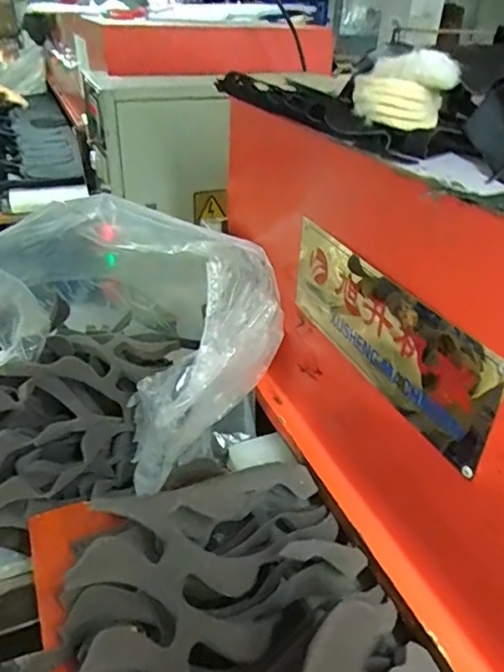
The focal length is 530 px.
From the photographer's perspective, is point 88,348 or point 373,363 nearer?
point 373,363

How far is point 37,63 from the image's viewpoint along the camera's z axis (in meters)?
2.20

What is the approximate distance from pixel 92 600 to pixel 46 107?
182.5 centimetres

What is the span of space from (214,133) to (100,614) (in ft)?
2.95

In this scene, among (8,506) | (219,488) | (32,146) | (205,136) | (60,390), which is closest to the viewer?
(219,488)

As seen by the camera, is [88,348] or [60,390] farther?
[88,348]

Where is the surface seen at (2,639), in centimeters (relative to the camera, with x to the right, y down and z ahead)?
(-24.9, 30.3, 53.4)

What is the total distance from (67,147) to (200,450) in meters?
1.18

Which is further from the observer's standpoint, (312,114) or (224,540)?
(224,540)

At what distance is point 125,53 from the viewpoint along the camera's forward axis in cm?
107.3

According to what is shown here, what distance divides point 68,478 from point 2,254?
295 millimetres

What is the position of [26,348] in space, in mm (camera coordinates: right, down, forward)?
(-271, 16, 640)

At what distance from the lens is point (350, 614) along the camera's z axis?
1.153 feet

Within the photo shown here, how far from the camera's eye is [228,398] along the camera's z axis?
59.4 cm

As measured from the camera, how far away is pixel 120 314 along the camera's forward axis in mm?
834

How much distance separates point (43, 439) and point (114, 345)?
0.16 m

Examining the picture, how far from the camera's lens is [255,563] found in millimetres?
480

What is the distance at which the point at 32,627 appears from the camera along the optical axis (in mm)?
542

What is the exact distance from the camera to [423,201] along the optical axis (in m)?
0.38

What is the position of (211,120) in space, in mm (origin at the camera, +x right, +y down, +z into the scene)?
(-79, -422, 1045)

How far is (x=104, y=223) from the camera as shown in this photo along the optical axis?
705 millimetres

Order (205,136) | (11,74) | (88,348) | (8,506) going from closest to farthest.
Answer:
(8,506) < (88,348) < (205,136) < (11,74)

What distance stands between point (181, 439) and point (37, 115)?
1667 mm
